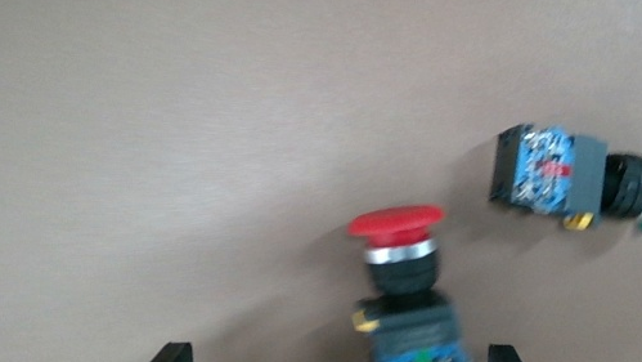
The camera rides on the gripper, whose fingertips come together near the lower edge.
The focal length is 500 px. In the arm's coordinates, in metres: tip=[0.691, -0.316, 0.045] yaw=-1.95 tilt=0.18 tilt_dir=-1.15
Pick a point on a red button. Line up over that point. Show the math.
Red button: at (407, 308)
Where the gripper would land: (333, 311)
Offset right in the image: about 0.029 m
Offset up in the image: about 0.006 m
Image right, in the arm's axes = (cos(yaw), sin(yaw)) = (cos(-1.95), sin(-1.95)) = (-0.370, -0.929)
Image up, in the arm's axes = (-sin(yaw), cos(yaw)) = (0.929, -0.370)
Move = offset right * image right + offset up * image up = 0.029 * (-0.370, -0.929) + 0.006 * (0.929, -0.370) = (-0.005, -0.029) m
Goal = tip + move = (0.691, -0.316) + (-0.005, -0.029) = (0.686, -0.345) m
Distance to move = sqrt((-0.005)^2 + (-0.029)^2) = 0.029 m
Already lined up (within 0.02 m)? 0.029 >= 0.02, so no
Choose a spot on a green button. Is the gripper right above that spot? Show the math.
Green button: at (595, 179)
Where the gripper would land: (333, 311)
Offset right in the image: about 0.114 m
Offset up in the image: about 0.057 m
Image right, in the arm's axes = (cos(yaw), sin(yaw)) = (cos(-1.95), sin(-1.95)) = (-0.370, -0.929)
Image up, in the arm's axes = (-sin(yaw), cos(yaw)) = (0.929, -0.370)
Move = offset right * image right + offset up * image up = 0.114 * (-0.370, -0.929) + 0.057 * (0.929, -0.370) = (0.011, -0.127) m
Goal = tip + move = (0.691, -0.316) + (0.011, -0.127) = (0.702, -0.443) m
Distance to move = sqrt(0.011^2 + (-0.127)^2) = 0.127 m
Lined up (within 0.02 m)? 0.127 >= 0.02, so no
